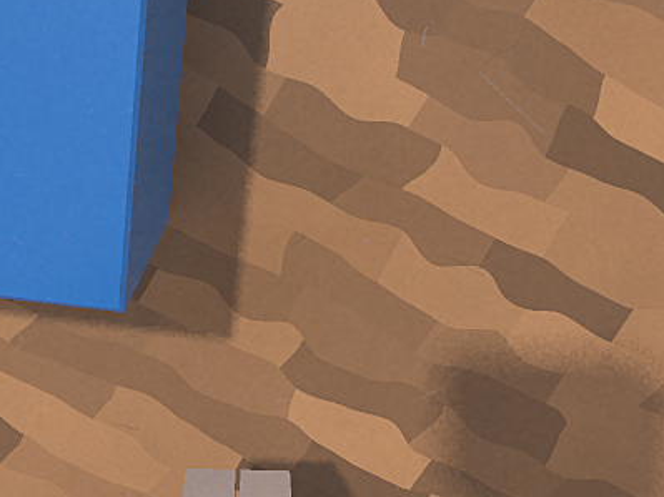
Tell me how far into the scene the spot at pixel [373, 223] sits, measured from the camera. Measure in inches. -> 7.9 in
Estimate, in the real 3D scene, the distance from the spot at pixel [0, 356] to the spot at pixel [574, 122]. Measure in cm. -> 13.8 cm
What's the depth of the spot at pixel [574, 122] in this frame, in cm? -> 19.6 cm
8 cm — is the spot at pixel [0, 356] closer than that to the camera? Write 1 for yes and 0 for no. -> 0
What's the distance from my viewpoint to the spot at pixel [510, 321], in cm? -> 21.0 cm
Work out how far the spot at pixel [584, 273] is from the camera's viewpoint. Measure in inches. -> 8.1 in
